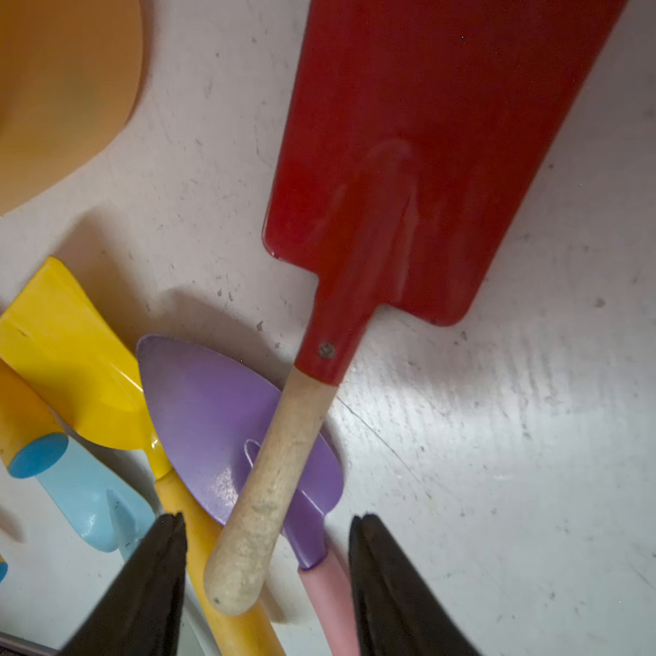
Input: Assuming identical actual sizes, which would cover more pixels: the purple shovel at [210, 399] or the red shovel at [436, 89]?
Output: The red shovel
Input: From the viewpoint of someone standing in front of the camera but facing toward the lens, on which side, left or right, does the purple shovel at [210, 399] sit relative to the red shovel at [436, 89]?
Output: Right
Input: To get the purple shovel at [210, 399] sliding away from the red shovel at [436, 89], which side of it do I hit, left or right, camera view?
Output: Right
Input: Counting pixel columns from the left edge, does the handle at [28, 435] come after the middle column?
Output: No
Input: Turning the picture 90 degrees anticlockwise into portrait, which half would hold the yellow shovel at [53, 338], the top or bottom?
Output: Bottom
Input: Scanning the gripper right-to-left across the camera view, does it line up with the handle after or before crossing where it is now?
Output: After
